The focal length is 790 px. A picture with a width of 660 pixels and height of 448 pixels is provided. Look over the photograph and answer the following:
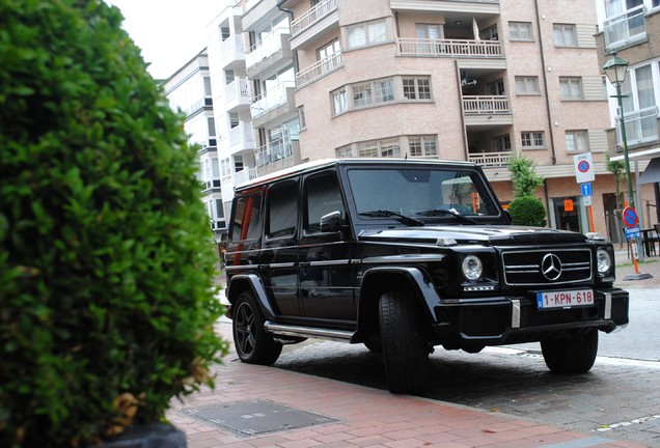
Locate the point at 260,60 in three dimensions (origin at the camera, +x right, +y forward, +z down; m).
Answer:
(-4.37, 50.03, -10.35)

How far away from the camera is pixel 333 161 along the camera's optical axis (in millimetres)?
8016

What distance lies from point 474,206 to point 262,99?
43.8 metres

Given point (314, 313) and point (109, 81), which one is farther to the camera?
point (314, 313)

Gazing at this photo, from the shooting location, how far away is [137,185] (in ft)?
8.63

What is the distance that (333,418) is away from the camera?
5.78m

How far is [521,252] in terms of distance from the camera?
21.4ft

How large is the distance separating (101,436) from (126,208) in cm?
74

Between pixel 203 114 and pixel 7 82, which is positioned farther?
pixel 203 114

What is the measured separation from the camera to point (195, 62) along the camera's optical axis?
6756 cm

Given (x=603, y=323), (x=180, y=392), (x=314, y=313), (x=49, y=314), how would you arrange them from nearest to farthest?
(x=49, y=314) → (x=180, y=392) → (x=603, y=323) → (x=314, y=313)

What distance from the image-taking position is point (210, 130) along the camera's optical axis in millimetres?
67500

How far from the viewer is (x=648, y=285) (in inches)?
679

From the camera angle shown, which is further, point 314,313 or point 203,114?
point 203,114

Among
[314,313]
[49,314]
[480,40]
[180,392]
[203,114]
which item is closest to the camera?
[49,314]

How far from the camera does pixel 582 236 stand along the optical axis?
7.07 metres

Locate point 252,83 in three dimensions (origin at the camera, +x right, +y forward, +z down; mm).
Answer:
(-5230, 53469, -9512)

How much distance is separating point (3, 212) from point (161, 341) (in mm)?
696

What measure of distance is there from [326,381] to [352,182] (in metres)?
1.97

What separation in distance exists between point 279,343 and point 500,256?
3775 millimetres

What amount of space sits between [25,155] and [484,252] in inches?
179

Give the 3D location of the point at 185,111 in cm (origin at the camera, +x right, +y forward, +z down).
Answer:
(-57, 314, -45)

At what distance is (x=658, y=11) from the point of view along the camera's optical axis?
27.4 meters
